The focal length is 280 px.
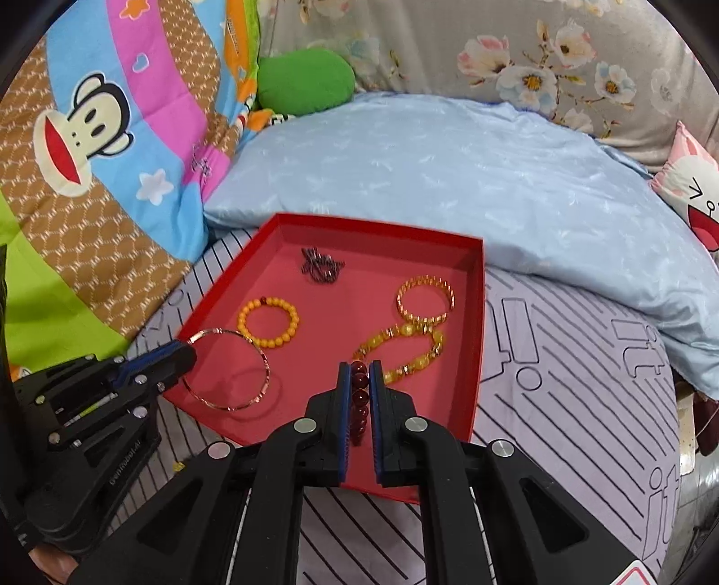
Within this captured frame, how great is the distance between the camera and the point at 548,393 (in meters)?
0.195

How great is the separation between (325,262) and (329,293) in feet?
0.129

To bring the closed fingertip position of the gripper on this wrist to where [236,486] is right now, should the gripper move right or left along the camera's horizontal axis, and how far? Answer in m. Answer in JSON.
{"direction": "left", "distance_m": 0.036}

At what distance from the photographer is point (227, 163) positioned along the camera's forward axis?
0.436 meters

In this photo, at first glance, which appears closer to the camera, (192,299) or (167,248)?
(192,299)

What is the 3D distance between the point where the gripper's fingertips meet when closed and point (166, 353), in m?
0.117

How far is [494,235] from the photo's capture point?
0.285 meters

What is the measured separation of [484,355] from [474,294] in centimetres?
5.7

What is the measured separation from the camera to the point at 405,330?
9.70 inches

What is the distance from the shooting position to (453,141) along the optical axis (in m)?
0.484

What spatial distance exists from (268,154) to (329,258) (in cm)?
33.9

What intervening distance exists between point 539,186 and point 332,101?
70.1cm

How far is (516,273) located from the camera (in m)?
0.288

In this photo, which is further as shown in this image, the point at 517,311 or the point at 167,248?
the point at 167,248

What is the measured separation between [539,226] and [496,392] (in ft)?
0.743

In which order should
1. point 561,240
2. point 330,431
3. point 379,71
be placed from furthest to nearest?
point 379,71 → point 561,240 → point 330,431

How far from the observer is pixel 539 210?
1.043ft

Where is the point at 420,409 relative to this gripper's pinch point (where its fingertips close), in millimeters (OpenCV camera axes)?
(45, 47, 73)

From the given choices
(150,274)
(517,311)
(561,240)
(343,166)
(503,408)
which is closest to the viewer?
(503,408)

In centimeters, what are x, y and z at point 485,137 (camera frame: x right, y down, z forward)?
(29.2, -39.0, 52.5)

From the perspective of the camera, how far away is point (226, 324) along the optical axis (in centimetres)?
26.9

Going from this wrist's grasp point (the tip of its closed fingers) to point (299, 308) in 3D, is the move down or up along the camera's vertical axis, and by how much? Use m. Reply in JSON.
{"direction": "up", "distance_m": 0.031}

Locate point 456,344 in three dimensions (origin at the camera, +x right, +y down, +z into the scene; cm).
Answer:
(8.5, 3.7, 23.7)

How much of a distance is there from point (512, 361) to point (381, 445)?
197 millimetres

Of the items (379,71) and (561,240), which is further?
(379,71)

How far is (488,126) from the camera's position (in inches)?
23.13

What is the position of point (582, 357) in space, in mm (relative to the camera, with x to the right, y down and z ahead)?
(223, 55, 211)
